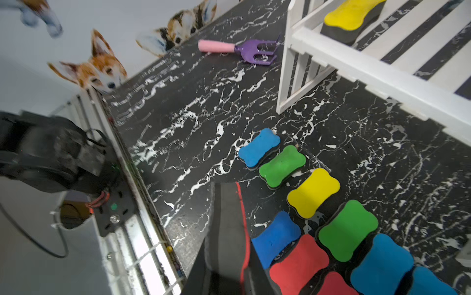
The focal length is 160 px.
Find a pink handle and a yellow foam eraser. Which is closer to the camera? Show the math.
Pink handle: at (206, 45), depth ≈ 43.6 cm
Yellow foam eraser: at (321, 185), depth ≈ 23.3 cm
Depths: 23.3 < 43.6
Closer: yellow foam eraser
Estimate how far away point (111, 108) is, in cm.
42.7
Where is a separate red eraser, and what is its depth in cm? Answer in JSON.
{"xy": [292, 272], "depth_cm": 19.8}
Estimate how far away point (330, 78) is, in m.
0.33
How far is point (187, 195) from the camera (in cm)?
28.6
